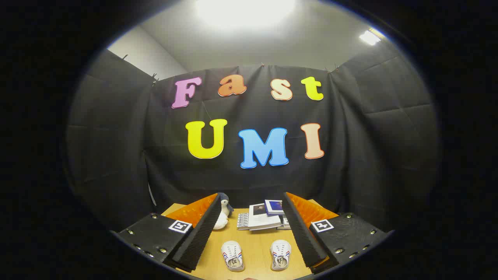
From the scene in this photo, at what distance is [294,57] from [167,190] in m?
2.62

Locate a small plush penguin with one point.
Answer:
(222, 214)

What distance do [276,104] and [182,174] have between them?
1.01 metres

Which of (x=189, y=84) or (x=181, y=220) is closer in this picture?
(x=181, y=220)

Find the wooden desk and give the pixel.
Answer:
(254, 243)

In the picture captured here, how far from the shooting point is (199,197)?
0.89m

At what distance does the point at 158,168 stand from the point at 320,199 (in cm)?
145.7

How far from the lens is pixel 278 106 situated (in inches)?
37.66

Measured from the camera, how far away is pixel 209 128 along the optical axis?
94.5 cm

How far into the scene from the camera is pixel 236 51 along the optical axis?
161.1 centimetres

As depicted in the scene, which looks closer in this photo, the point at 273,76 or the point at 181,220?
the point at 181,220

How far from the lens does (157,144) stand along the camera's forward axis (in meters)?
0.94

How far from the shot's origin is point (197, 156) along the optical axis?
3.027 feet

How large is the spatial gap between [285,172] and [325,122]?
58.1 cm

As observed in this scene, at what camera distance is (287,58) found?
1536 mm

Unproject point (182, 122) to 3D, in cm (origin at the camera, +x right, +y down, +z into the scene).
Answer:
(-60.3, -22.0, 96.0)

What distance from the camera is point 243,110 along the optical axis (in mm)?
954

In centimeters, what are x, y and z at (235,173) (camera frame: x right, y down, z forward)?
(-12.3, 24.3, 90.6)

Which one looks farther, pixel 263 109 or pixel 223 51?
pixel 223 51
